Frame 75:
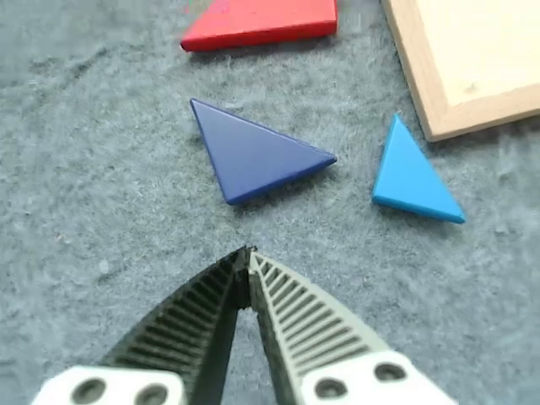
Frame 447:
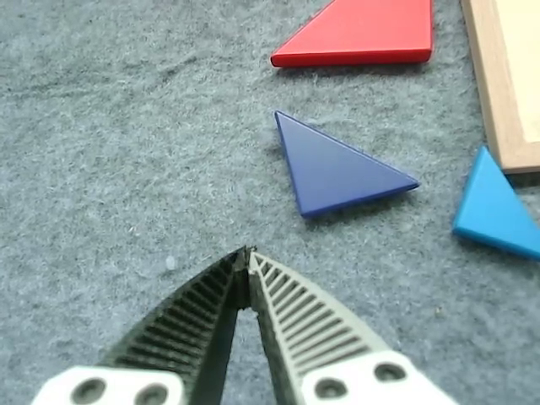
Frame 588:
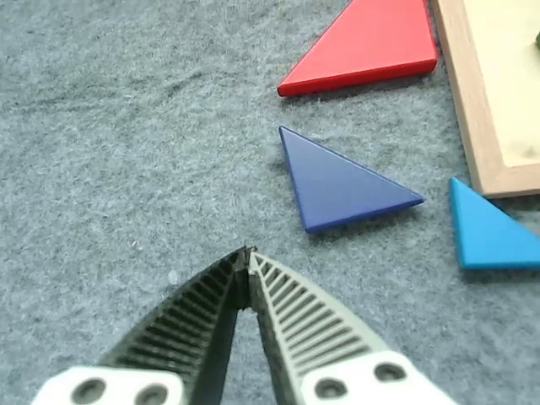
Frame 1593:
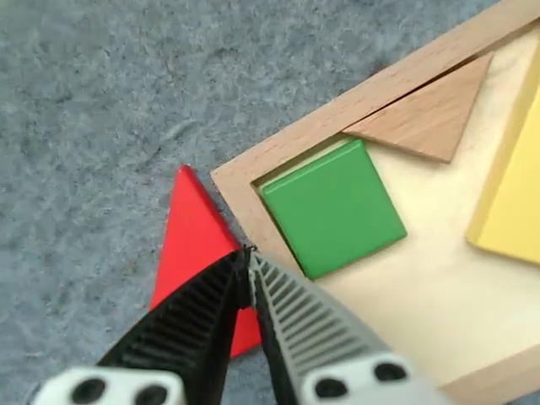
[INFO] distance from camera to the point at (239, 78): 12.8cm
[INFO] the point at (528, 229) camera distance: 12.0cm
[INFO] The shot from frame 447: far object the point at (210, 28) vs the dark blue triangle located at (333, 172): the point at (210, 28)
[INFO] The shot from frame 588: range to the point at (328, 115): 16.9cm
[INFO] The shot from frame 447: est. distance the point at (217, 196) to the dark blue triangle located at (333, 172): 5.2cm
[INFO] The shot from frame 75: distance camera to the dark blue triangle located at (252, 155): 15.0cm
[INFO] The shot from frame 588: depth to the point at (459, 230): 13.8cm
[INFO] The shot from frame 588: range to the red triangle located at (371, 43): 16.5cm
